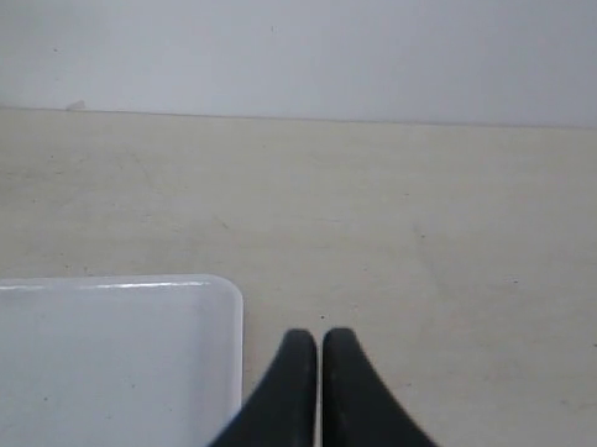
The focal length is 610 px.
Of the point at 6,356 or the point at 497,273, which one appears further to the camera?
the point at 497,273

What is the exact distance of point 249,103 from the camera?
650mm

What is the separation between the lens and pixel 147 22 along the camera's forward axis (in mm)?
605

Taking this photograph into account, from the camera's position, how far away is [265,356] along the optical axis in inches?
14.44

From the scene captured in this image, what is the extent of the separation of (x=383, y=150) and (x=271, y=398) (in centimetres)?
52.9

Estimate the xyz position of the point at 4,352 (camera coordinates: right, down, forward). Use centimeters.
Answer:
(-17.0, 7.5, 36.7)

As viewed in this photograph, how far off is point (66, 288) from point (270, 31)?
1.071 ft

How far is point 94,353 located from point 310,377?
0.30 metres

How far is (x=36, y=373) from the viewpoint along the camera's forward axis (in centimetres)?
35.4

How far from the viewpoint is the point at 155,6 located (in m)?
0.59

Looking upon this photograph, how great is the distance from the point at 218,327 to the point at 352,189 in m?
0.20

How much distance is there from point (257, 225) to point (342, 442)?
1.310ft

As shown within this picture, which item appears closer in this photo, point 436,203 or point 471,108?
point 436,203

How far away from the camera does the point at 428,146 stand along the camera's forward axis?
61.2cm

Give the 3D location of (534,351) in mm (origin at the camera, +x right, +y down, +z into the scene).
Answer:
(146, 79, 373)

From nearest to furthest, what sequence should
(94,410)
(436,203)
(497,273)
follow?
(94,410), (497,273), (436,203)

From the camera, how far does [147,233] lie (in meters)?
0.47

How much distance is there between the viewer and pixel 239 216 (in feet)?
1.62

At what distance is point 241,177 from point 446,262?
0.666ft

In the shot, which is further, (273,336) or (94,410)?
(273,336)

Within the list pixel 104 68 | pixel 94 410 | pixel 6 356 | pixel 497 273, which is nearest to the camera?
pixel 94 410

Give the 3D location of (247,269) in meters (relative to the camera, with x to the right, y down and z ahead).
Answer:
(-0.036, 0.033, 0.437)

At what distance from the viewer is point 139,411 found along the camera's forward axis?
1.087 feet
